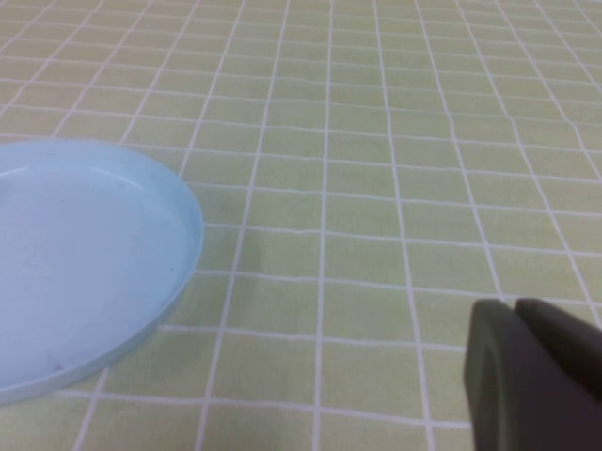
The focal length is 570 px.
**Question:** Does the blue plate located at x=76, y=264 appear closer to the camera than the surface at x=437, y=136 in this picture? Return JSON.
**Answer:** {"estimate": true}

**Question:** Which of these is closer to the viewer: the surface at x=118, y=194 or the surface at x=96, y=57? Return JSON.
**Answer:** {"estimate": "surface at x=118, y=194"}

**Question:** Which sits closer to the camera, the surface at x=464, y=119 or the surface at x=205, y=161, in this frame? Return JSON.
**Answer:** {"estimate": "surface at x=205, y=161"}

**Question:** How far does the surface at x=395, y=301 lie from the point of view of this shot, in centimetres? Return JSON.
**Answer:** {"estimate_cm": 31.6}

